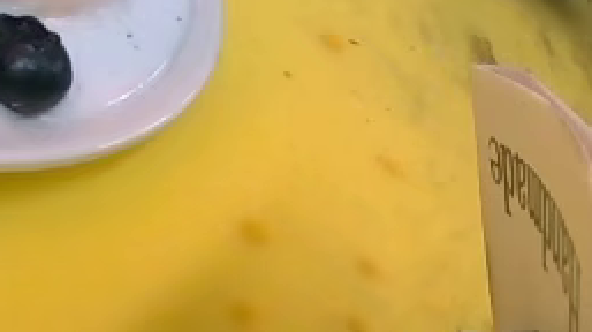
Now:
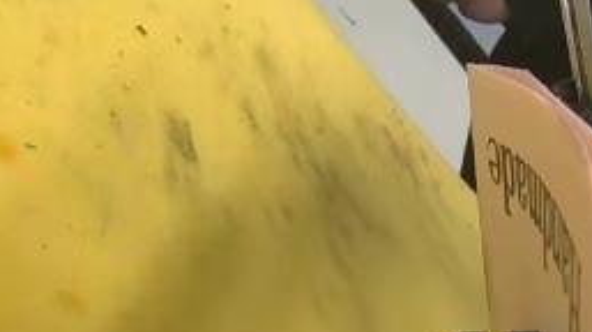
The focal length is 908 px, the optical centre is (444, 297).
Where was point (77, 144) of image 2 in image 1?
[392, 46]
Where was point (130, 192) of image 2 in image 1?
[438, 89]
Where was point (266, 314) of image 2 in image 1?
hidden
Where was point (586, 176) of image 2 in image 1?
on the gripper
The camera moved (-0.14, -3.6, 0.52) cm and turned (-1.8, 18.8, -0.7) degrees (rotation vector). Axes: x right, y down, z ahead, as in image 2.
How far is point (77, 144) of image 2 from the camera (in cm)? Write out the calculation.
Same point in image 1: (392, 46)
Lens distortion: small
Without the rotation = (392, 46) rotated by (1.8, -18.8, 0.7) degrees = (77, -9)
Disparity in y = -9 - 144 = -153 px
Pixels from centre = -9 - 297 = -306 px
Depth = (focal length * move down - pixels from centre * move ahead) / disparity = (908 * (-3.6) - (-306) * 0.52) / (-153) = (-3268.8 - (-159.12)) / (-153) = -3109.68 / (-153) = 20.3 cm
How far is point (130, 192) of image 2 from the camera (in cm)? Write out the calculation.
Same point in image 1: (438, 89)
Lens distortion: small
Without the rotation = (438, 89) rotated by (1.8, -18.8, 0.7) degrees = (130, 43)
Disparity in y = 43 - 192 = -149 px
Pixels from centre = 43 - 297 = -254 px
Depth = (focal length * move down - pixels from centre * move ahead) / disparity = (908 * (-3.6) - (-254) * 0.52) / (-149) = (-3268.8 - (-132.08)) / (-149) = -3136.72 / (-149) = 21.1 cm
